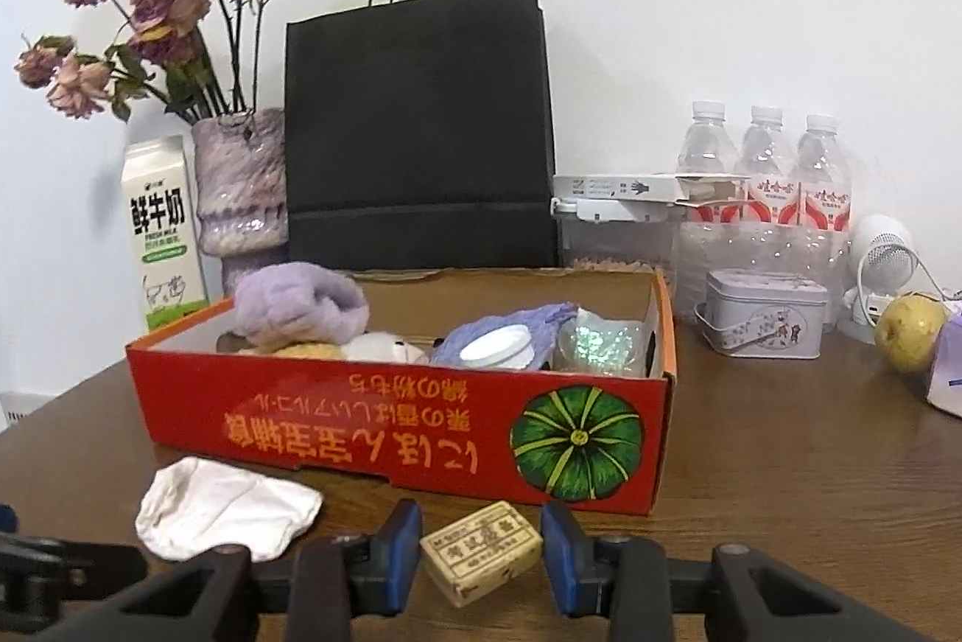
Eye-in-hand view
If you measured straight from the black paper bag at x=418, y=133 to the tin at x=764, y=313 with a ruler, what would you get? Best guess: 333 mm.
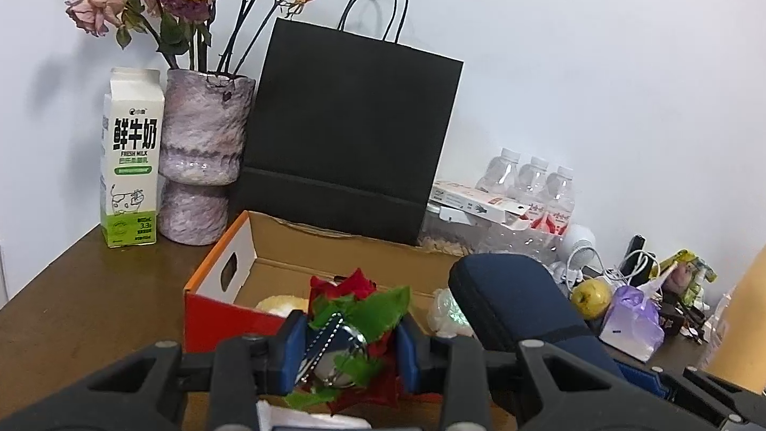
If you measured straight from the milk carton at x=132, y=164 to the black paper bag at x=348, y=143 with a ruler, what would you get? Best guess: 281 mm.
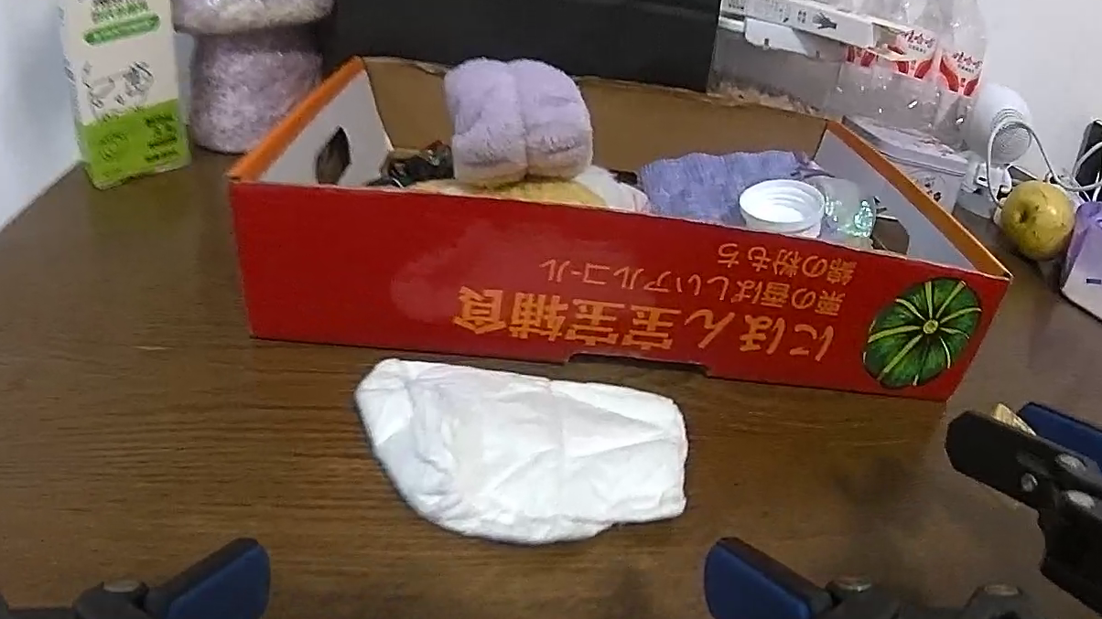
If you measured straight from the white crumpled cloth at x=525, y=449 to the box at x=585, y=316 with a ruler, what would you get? Best guess: 65 mm.
